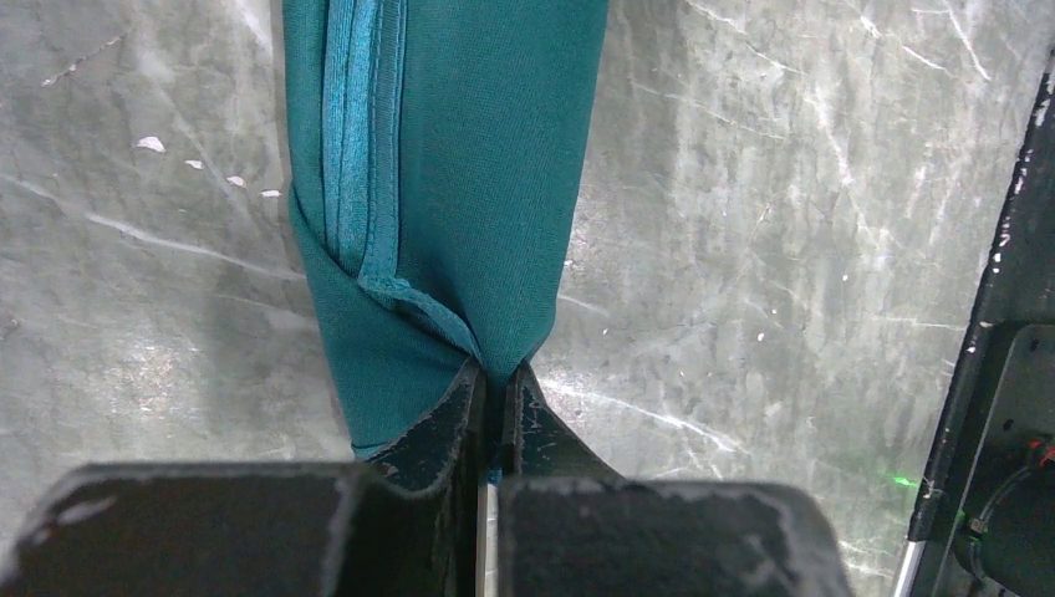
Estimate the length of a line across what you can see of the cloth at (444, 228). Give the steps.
Actual size ~ 7.4 cm
Endpoints: (292, 228), (570, 228)
Size in the image = 570 - 292 = 278 px
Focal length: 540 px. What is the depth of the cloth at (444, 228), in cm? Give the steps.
Depth = focal length * actual size / size in the image = 540 * 7.4 / 278 = 14.4 cm
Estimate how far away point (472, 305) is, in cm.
13.0
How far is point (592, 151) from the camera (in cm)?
17.2
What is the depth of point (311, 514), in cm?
3.2
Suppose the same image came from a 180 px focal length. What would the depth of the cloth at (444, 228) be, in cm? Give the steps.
Depth = focal length * actual size / size in the image = 180 * 7.4 / 278 = 4.8 cm
